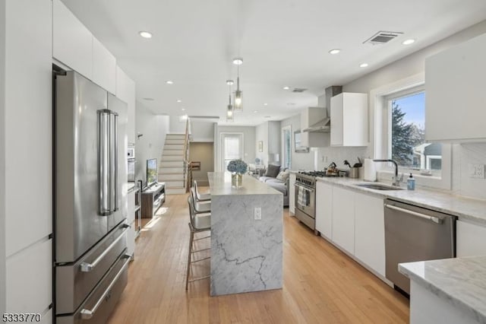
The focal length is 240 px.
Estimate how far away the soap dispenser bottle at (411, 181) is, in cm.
280.3
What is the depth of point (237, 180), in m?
3.00
